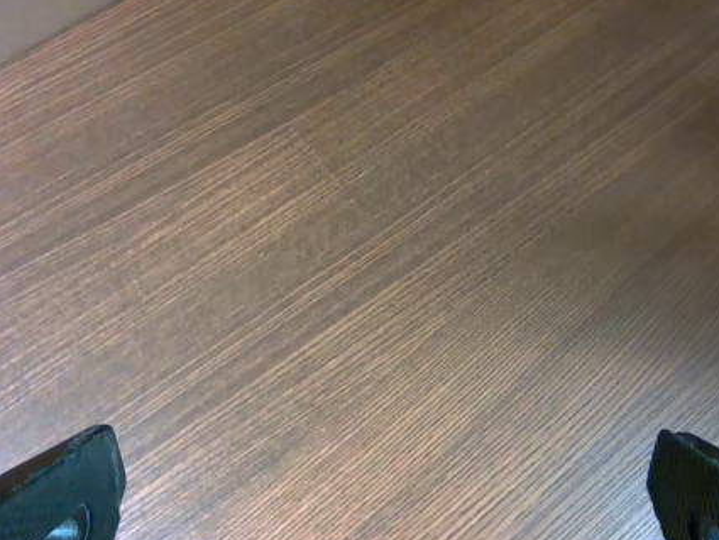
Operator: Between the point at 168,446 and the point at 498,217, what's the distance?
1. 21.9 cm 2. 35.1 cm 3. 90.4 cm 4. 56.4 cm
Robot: 1
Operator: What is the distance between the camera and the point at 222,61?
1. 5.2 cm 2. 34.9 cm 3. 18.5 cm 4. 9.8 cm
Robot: 2
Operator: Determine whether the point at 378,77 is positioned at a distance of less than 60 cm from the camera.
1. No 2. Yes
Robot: 2
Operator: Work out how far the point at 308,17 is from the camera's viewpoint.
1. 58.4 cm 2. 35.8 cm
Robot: 2
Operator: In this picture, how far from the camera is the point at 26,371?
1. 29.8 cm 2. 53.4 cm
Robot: 1
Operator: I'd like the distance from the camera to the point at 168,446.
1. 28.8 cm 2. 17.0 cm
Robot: 1
